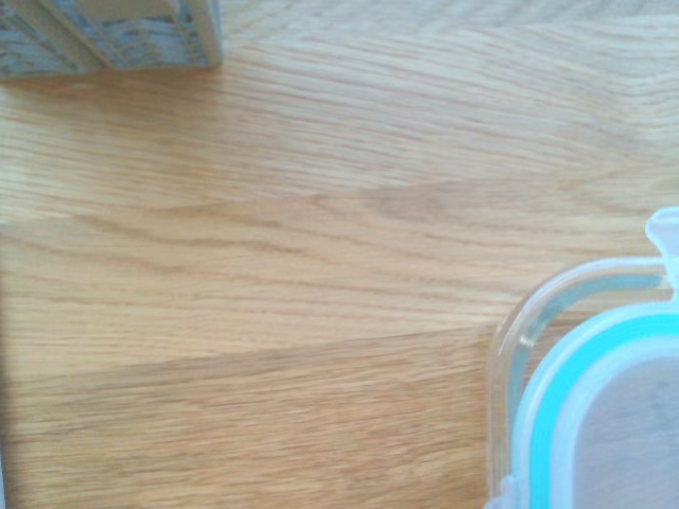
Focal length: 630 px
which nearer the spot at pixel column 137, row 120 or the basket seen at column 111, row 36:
the basket seen at column 111, row 36
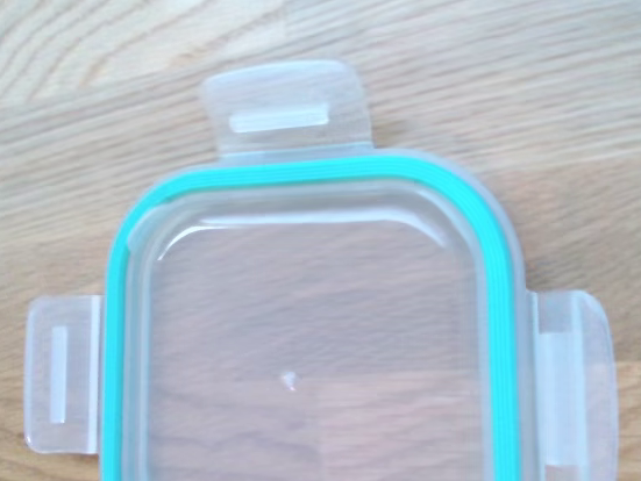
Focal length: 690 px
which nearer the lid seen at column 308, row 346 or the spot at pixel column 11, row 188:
the lid seen at column 308, row 346
